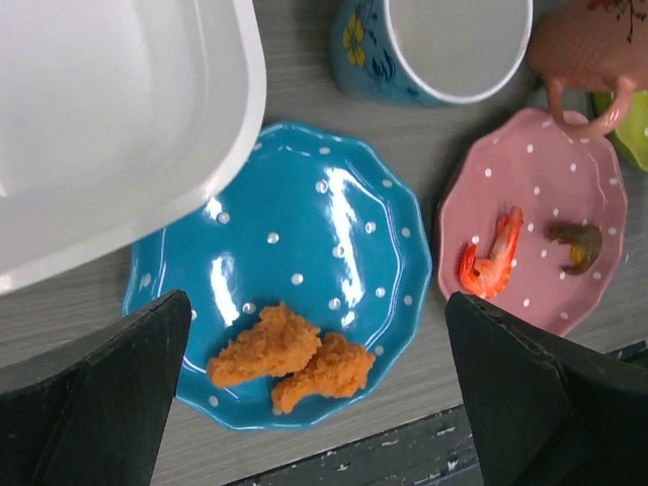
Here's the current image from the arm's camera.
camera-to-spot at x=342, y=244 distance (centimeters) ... 29.6
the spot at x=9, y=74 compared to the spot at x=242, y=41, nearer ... spot at x=242, y=41
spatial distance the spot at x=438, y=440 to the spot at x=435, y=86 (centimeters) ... 29.0
